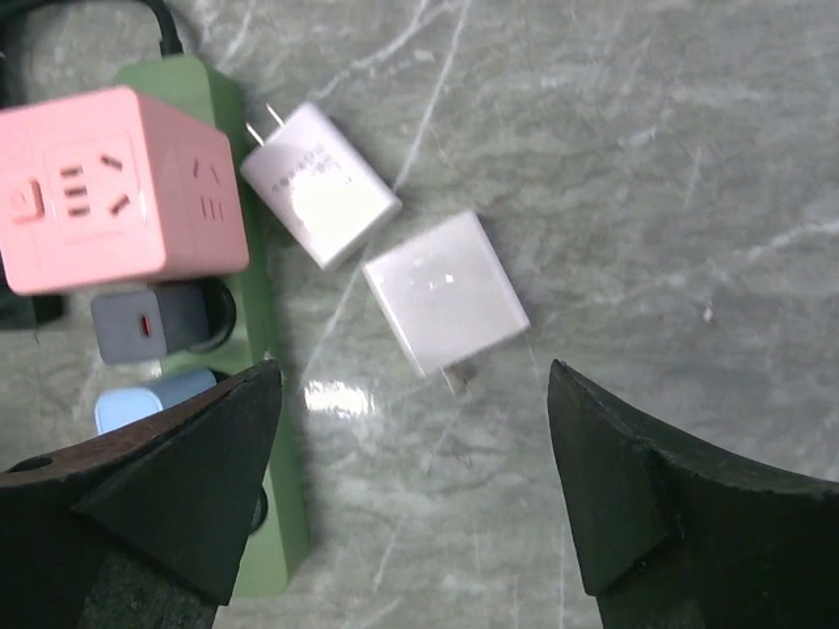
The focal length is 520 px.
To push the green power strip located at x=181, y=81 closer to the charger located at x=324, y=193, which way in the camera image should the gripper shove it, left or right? right
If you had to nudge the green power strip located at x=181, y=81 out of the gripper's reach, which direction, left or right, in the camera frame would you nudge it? left
